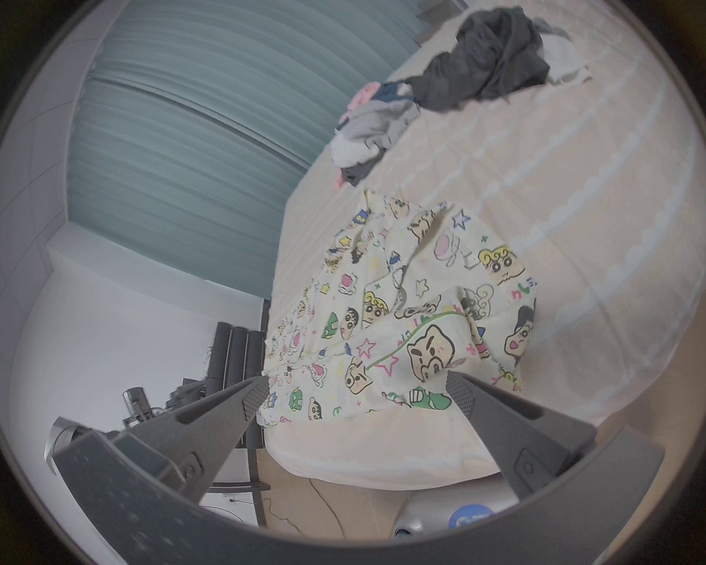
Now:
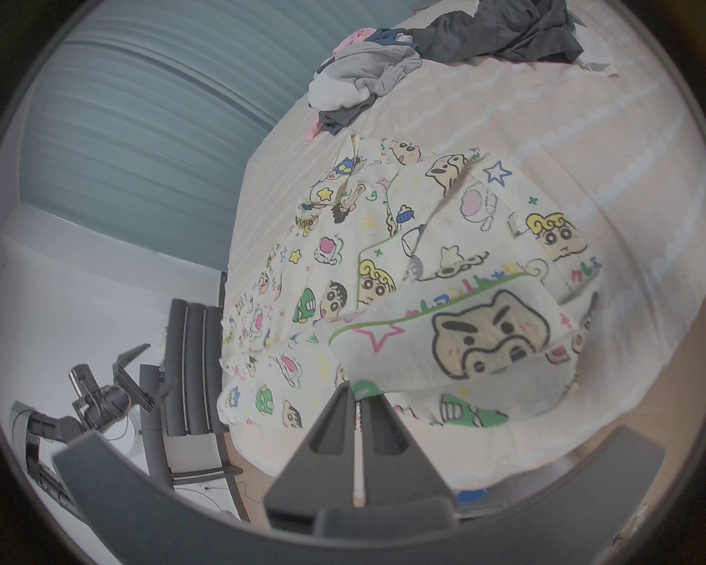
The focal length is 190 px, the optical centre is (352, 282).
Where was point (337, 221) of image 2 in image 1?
[353, 261]
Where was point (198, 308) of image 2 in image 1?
[242, 331]
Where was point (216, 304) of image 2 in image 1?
[258, 328]
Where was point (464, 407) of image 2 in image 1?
[424, 392]
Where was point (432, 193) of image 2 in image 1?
[411, 242]
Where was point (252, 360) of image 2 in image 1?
[289, 369]
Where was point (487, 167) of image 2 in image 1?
[454, 215]
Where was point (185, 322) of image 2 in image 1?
[228, 343]
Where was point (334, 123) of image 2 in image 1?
[353, 176]
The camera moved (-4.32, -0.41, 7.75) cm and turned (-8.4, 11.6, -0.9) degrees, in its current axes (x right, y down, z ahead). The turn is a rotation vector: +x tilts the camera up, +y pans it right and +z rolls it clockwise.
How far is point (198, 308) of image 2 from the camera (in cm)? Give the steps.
Match in image 1: (242, 331)
Lens distortion: too large to triangulate
Depth by eye: about 156.2 cm
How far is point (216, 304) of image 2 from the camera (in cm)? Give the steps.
Match in image 1: (258, 328)
Lens distortion: too large to triangulate
Depth by eye: about 178.3 cm
